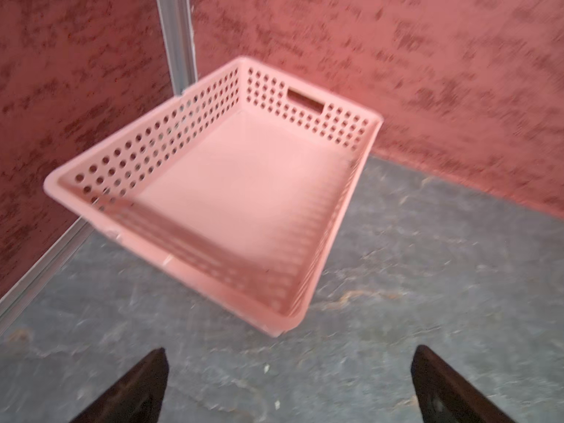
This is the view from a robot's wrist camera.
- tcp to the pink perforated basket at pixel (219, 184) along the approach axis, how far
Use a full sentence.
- To be level with the pink perforated basket, the gripper must still advance 27.7 centimetres.
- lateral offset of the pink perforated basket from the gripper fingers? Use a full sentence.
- Measured left/right from the fingertips, the pink perforated basket sits 9.5 centimetres left.
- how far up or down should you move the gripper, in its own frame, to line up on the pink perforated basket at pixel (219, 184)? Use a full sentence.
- The up/down offset of the pink perforated basket at pixel (219, 184) from the tool axis, in the gripper frame, is 3.0 centimetres down.
